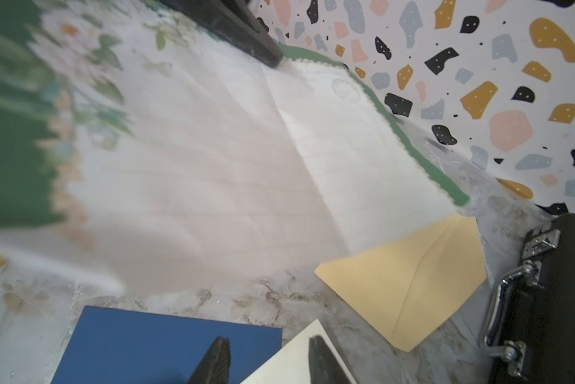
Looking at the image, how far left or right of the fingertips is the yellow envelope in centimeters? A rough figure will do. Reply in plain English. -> For the fingers to line up with the yellow envelope, the hand should shift 17 centimeters right.
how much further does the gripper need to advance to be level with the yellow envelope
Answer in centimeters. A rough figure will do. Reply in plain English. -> Only counting the approach direction, the yellow envelope is forward of the fingertip plane by 17 centimeters.
